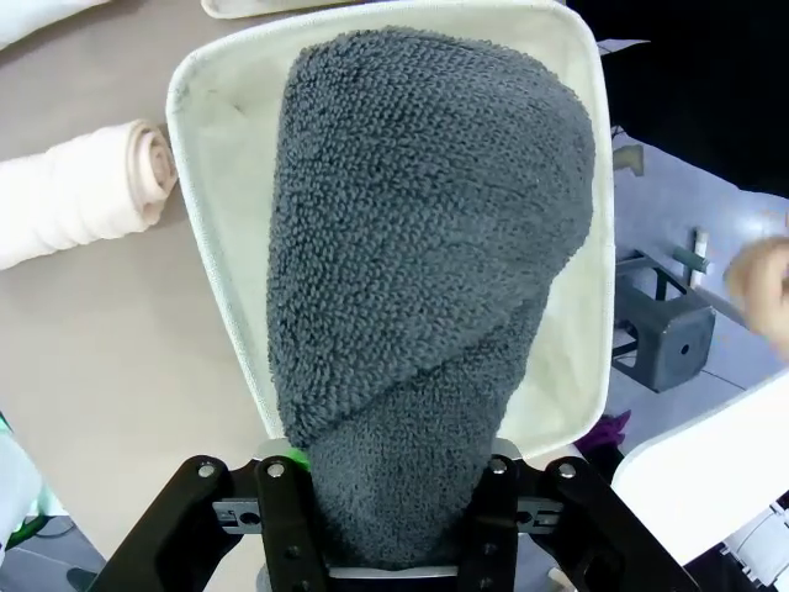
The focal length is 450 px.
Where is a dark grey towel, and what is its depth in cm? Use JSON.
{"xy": [437, 154], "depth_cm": 7.5}
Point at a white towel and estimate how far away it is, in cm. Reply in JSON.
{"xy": [100, 185], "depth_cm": 21.7}
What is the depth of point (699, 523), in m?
0.70
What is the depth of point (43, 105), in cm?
23.8
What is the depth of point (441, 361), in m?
0.09
